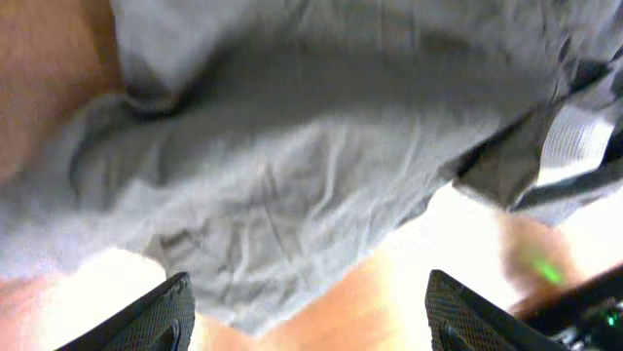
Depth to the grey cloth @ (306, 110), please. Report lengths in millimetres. about 182 millimetres
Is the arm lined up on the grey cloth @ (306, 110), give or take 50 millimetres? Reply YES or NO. YES
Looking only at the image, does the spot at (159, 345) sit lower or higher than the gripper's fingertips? lower
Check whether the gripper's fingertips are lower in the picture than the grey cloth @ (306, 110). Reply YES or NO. YES
